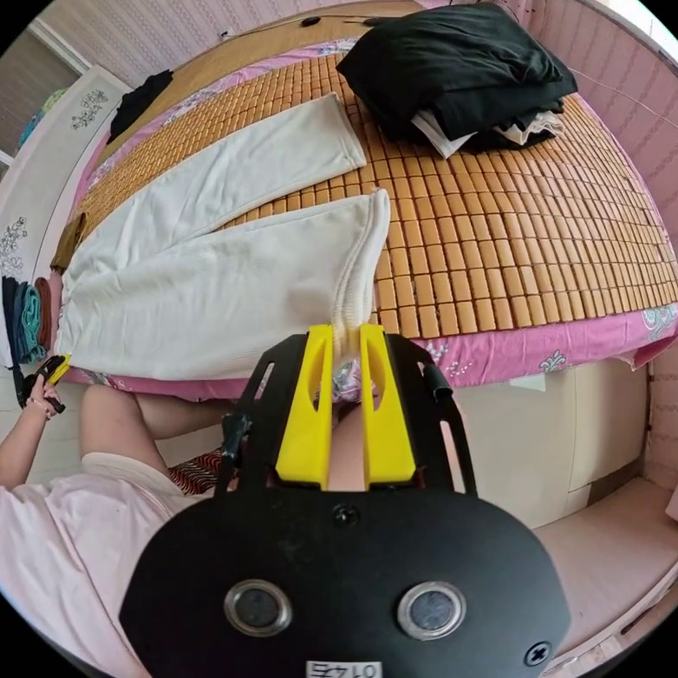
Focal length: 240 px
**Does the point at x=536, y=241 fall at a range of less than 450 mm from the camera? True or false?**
True

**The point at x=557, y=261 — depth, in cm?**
Approximately 24.2 cm.

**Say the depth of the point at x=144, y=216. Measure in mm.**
Its depth is about 442 mm.

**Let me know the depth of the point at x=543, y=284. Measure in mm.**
Its depth is about 245 mm.

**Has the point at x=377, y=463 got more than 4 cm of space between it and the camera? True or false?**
True

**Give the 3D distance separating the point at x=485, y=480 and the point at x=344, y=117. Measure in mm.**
My estimate is 1144 mm.

